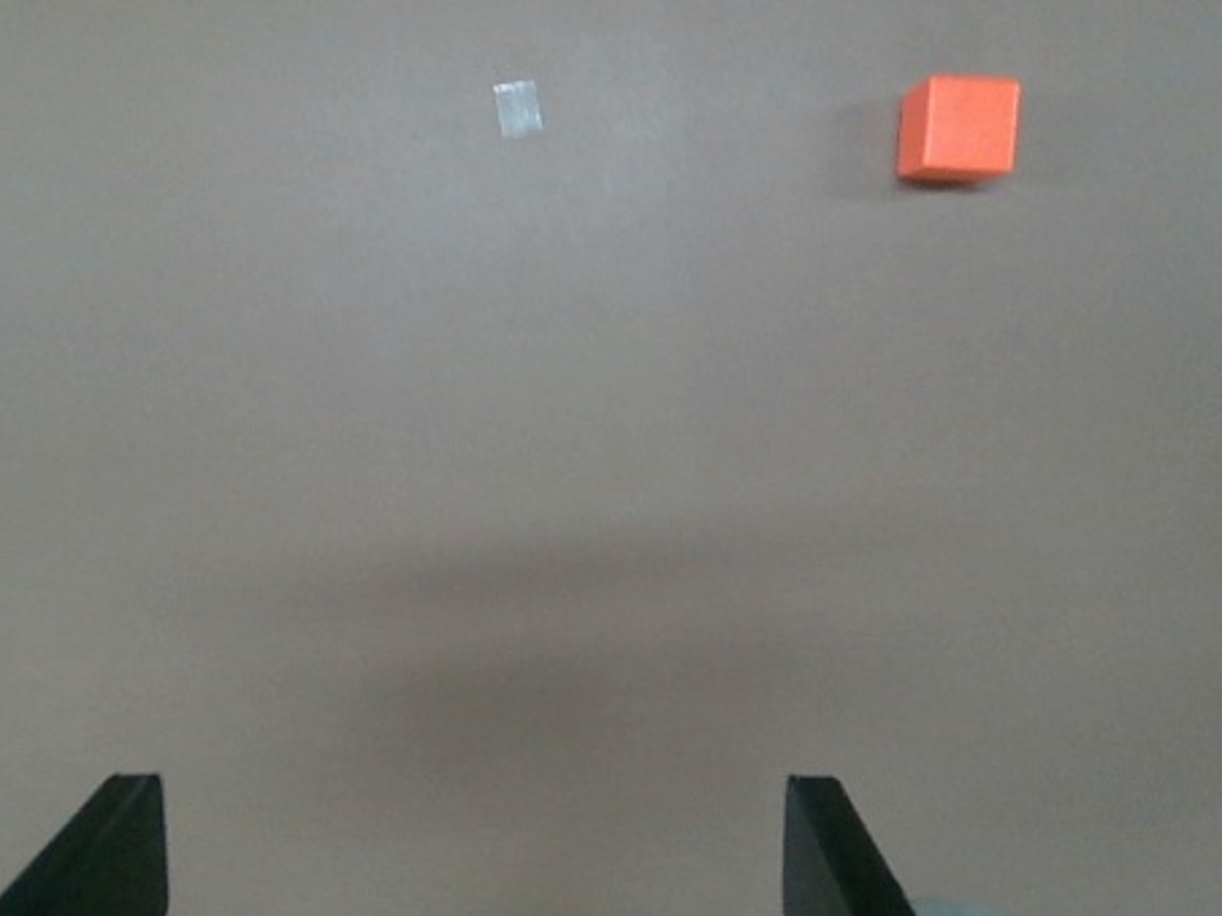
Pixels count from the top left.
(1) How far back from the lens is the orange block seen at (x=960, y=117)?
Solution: 0.557 meters.
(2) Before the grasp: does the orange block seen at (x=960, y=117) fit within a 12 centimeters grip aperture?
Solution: Yes.
